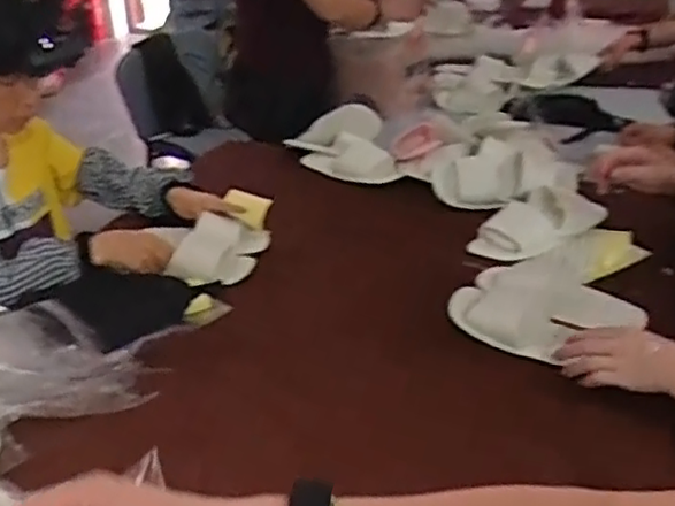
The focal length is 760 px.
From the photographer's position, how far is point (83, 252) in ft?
3.832

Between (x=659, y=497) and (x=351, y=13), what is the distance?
177.6 centimetres

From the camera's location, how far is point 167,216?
1326mm

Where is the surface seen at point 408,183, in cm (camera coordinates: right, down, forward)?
(14.3, -14.0, 153.0)

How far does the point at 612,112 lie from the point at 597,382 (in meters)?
1.248

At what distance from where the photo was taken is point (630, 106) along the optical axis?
1.981 metres

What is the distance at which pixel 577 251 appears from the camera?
1.255 meters

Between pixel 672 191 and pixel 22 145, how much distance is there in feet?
3.801

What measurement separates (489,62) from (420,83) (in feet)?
1.390

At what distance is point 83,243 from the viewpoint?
1173 millimetres

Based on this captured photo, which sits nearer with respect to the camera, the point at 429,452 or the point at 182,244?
the point at 429,452

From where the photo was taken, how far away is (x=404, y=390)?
39.95 inches

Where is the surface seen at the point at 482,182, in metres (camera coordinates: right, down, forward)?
(0.267, -0.131, 1.406)

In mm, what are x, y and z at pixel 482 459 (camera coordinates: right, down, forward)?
(187, 266, 982)

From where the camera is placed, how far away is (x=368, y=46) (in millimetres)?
2165

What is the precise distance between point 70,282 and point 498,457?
0.660 m

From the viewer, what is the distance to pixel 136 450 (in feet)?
3.284

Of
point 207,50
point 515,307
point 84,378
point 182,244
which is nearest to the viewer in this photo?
point 84,378

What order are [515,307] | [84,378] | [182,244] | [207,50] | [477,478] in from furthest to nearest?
[207,50] → [182,244] → [515,307] → [477,478] → [84,378]

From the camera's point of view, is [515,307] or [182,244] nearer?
[515,307]

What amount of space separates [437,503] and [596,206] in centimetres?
99.1

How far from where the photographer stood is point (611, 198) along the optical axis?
4.303 ft

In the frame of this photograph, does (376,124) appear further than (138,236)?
Yes
